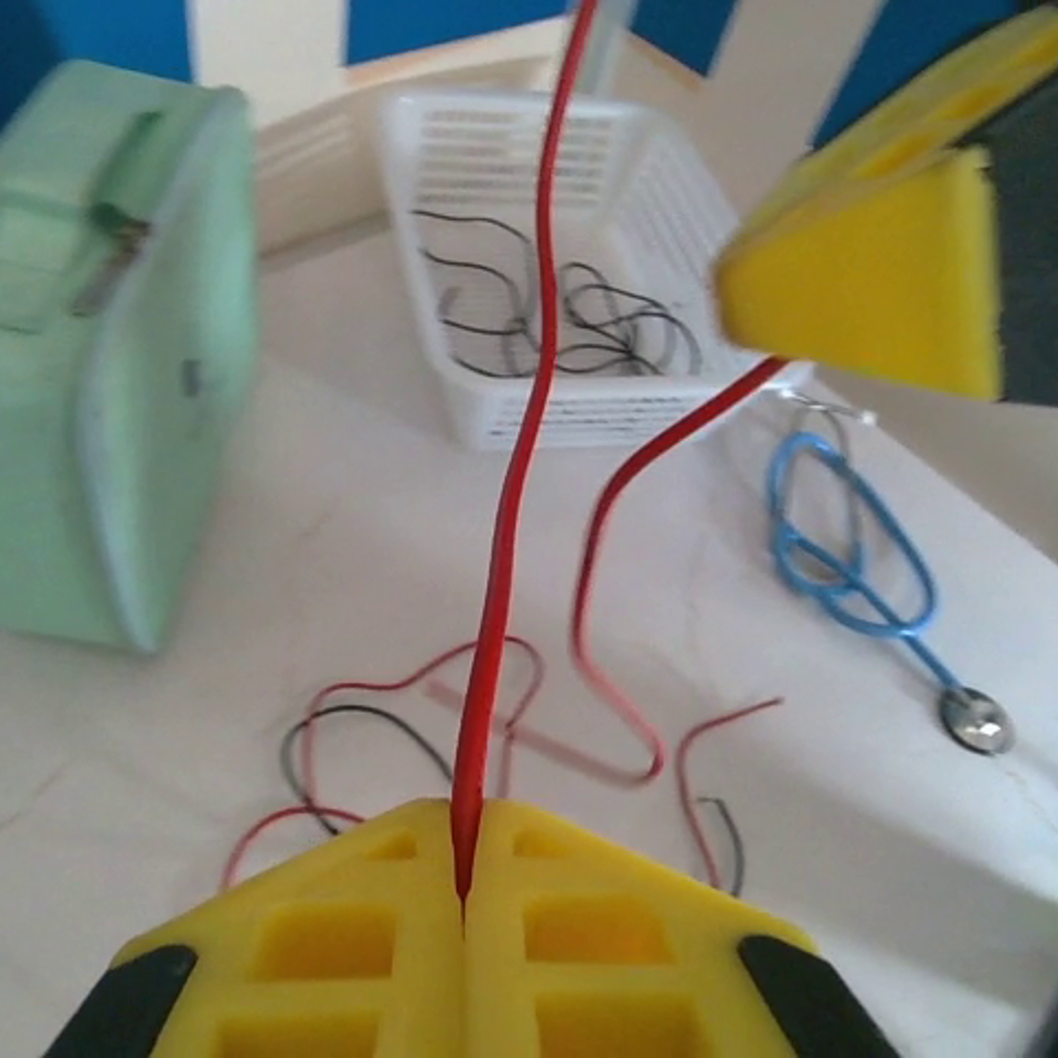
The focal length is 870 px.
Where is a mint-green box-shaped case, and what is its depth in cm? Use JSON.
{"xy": [78, 353], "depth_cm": 32.4}
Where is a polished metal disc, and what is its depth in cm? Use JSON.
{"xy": [975, 717], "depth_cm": 54.7}
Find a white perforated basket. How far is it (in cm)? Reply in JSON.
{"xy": [629, 408], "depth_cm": 56.6}
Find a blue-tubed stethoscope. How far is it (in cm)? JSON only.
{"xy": [849, 541], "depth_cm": 62.4}
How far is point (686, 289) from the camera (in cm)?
69.8
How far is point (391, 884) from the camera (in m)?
0.073
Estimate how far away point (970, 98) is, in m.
0.121
